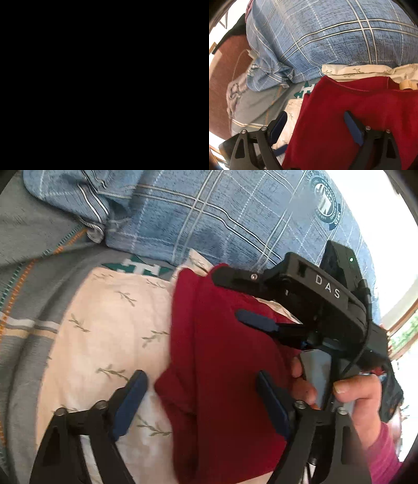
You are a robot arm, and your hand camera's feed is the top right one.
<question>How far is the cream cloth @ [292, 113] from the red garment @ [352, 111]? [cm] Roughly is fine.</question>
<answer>The distance is about 15 centimetres.</answer>
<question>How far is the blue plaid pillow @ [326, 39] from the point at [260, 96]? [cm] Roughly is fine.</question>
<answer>The distance is about 28 centimetres.</answer>
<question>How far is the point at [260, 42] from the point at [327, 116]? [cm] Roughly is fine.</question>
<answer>The distance is about 29 centimetres.</answer>
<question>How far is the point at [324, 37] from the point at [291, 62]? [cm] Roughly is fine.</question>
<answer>The distance is about 14 centimetres.</answer>
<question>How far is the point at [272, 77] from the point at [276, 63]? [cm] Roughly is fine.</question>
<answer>The distance is about 7 centimetres.</answer>
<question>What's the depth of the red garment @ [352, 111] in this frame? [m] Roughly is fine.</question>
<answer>About 0.10 metres from the camera.</answer>
